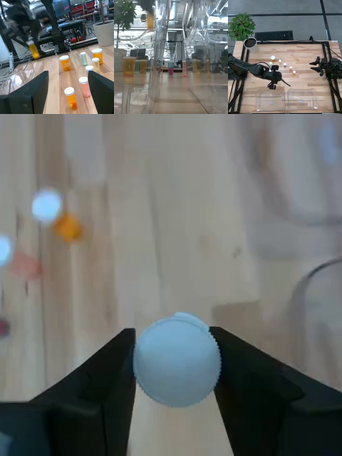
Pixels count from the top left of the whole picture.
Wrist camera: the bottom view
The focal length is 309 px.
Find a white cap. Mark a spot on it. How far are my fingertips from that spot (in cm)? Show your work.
Where the fingertips would meet: at (171, 342), depth ≈ 11.0 cm
White cap: at (177, 358), depth ≈ 8.7 cm
Forward = object depth − fingertip depth = 8.7 − 11.0 = -2.3 cm
Right of the fingertips ≈ 0.0 cm
Down from the fingertips ≈ 0.1 cm
Total distance = √(forward² + right² + down²) = √((-2.3)² + 0.0² + 0.1²) = 2.3 cm
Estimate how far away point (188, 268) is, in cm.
29.8
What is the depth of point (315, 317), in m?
0.273
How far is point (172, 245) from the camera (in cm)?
30.5
